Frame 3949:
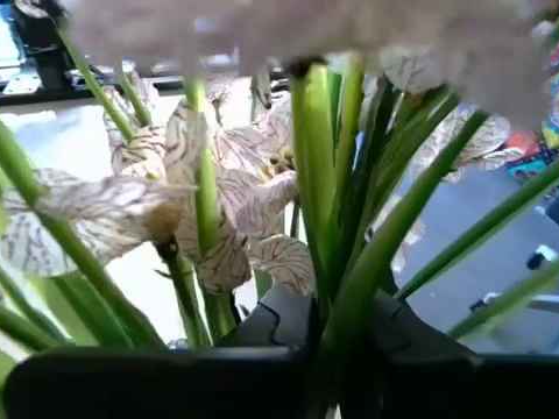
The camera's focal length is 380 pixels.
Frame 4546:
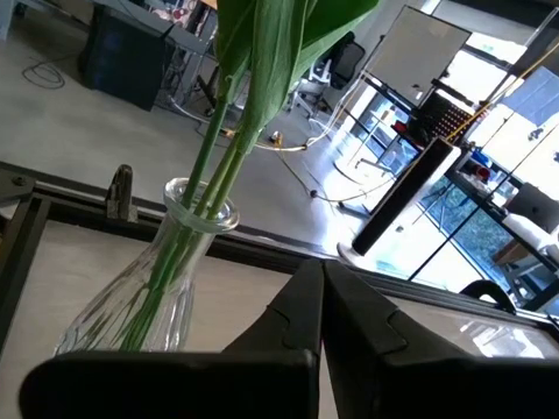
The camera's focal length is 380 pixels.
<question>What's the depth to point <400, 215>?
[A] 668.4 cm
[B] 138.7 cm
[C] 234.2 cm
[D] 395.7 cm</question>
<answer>C</answer>
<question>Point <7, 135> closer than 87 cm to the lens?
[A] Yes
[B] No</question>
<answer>B</answer>
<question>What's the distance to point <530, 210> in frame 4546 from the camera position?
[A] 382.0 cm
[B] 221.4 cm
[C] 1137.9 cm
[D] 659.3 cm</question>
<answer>B</answer>
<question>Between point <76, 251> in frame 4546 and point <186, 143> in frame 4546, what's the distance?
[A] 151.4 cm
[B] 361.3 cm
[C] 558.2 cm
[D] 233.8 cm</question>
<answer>D</answer>
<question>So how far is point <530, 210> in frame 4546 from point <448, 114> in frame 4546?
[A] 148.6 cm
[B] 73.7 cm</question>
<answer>B</answer>
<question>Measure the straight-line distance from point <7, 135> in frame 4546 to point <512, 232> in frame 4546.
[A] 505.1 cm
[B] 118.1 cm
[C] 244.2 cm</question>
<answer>C</answer>
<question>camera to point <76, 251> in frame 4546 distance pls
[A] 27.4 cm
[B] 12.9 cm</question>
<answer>A</answer>
